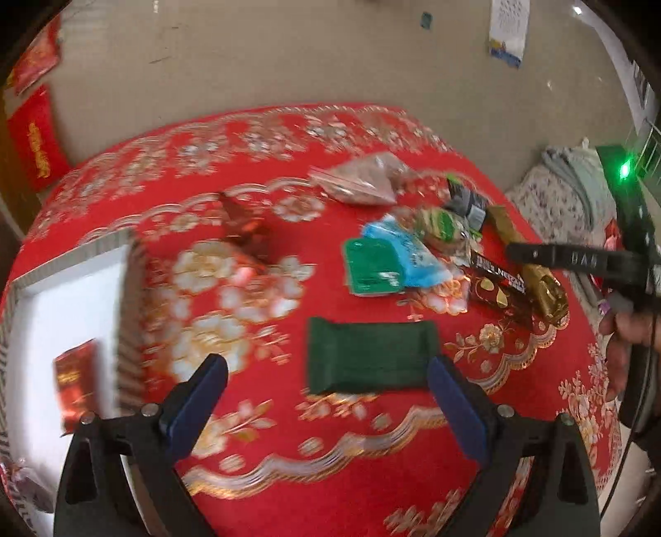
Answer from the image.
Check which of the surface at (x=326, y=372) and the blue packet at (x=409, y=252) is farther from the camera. blue packet at (x=409, y=252)
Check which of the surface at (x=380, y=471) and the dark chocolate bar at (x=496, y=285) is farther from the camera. dark chocolate bar at (x=496, y=285)
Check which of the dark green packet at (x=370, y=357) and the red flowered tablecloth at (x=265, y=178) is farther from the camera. red flowered tablecloth
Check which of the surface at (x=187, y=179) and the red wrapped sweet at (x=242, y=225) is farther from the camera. surface at (x=187, y=179)
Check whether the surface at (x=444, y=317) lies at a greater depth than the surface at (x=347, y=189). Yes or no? No
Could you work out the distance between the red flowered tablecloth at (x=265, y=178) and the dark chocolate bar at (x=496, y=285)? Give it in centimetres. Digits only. 27.3
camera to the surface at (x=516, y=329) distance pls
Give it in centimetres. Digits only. 19.2
